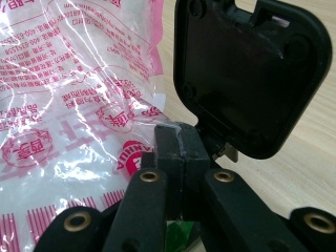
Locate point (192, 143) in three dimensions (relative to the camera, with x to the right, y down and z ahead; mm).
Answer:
(9, 7, 89)

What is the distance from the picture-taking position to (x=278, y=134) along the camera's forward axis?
0.10 metres

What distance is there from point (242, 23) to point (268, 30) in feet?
0.04

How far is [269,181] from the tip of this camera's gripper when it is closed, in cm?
13.3

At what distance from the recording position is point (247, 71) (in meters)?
0.10

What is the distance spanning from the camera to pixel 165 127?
0.11 m

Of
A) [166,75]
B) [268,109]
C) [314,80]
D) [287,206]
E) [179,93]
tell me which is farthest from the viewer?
[166,75]

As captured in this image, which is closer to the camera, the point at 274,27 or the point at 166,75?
the point at 274,27

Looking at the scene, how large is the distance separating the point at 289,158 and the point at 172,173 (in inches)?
6.73

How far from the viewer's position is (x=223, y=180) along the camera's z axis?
71 millimetres

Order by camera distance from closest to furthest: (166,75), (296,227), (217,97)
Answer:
(296,227), (217,97), (166,75)

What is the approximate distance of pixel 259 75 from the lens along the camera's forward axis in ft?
0.32

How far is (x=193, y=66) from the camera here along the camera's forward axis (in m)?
0.13

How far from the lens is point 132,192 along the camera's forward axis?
0.06 m

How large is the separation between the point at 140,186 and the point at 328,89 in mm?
252

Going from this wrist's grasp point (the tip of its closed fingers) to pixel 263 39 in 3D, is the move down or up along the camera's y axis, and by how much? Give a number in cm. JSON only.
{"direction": "up", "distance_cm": 3.9}

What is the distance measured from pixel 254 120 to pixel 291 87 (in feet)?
0.09

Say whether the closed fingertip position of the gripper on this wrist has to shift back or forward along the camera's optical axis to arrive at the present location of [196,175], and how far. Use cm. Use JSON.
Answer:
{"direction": "back", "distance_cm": 3.4}

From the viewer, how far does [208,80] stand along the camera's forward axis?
0.411 feet

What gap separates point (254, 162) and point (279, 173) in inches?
0.88

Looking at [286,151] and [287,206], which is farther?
[286,151]

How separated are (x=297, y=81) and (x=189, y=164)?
0.05 meters

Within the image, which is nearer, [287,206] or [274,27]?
[274,27]

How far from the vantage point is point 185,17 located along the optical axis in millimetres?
115

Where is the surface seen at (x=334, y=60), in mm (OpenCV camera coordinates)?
(183, -72, 262)

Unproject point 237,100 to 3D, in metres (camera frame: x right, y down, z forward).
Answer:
(0.034, -0.013, 0.114)

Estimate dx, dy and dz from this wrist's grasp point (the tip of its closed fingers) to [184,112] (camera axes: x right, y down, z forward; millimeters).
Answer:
(17, -21, 150)
